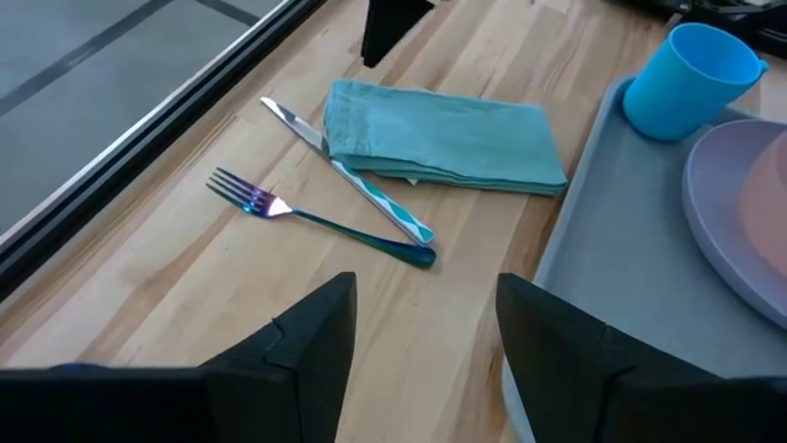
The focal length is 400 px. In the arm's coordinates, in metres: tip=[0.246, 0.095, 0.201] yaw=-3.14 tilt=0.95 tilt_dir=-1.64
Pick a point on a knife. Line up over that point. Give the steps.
Knife: pixel (416, 229)
Spot straight below the gripper: (384, 415)
Offset right in the image ≈ 0.024 m
Offset up in the image ≈ 0.146 m
Image right, in the arm's axes = (cos(yaw), sin(yaw)) = (cos(-3.14), sin(-3.14)) = (-1.000, -0.002)
Image up, in the arm's axes = (-sin(yaw), cos(yaw)) = (0.002, -1.000)
Move = offset right × image right + offset up × image up = 0.024 × (-1.000, -0.002) + 0.146 × (0.002, -1.000) = (-0.024, -0.146) m
Goal = tip + move = (0.246, 0.095) + (-0.024, -0.146) = (0.222, -0.051) m
Length of the move = √((-0.024)² + (-0.146)²) = 0.148 m
Lined up before the move (within 0.02 m)? 0.148 ≥ 0.02, so no
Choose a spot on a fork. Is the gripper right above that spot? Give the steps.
Fork: pixel (250, 197)
Spot straight below the gripper: (384, 415)
Offset right in the image ≈ -0.123 m
Offset up in the image ≈ 0.173 m
Image right, in the arm's axes = (cos(yaw), sin(yaw)) = (cos(-3.14), sin(-3.14)) = (-1.000, -0.002)
Image up, in the arm's axes = (-sin(yaw), cos(yaw)) = (0.002, -1.000)
Move = offset right × image right + offset up × image up = -0.123 × (-1.000, -0.002) + 0.173 × (0.002, -1.000) = (0.123, -0.173) m
Goal = tip + move = (0.246, 0.095) + (0.123, -0.173) = (0.369, -0.078) m
Length of the move = √(0.123² + (-0.173)²) = 0.212 m
Lined up (within 0.02 m)? 0.212 ≥ 0.02, so no
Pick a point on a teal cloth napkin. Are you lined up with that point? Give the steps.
Teal cloth napkin: pixel (406, 134)
Spot straight below the gripper: (384, 415)
Offset right in the image ≈ 0.017 m
Offset up in the image ≈ 0.259 m
Image right, in the arm's axes = (cos(yaw), sin(yaw)) = (cos(-3.14), sin(-3.14)) = (-1.000, -0.002)
Image up, in the arm's axes = (-sin(yaw), cos(yaw)) = (0.002, -1.000)
Move = offset right × image right + offset up × image up = 0.017 × (-1.000, -0.002) + 0.259 × (0.002, -1.000) = (-0.016, -0.259) m
Goal = tip + move = (0.246, 0.095) + (-0.016, -0.259) = (0.230, -0.164) m
Length of the move = √((-0.016)² + (-0.259)²) = 0.259 m
Lined up (within 0.02 m)? 0.259 ≥ 0.02, so no
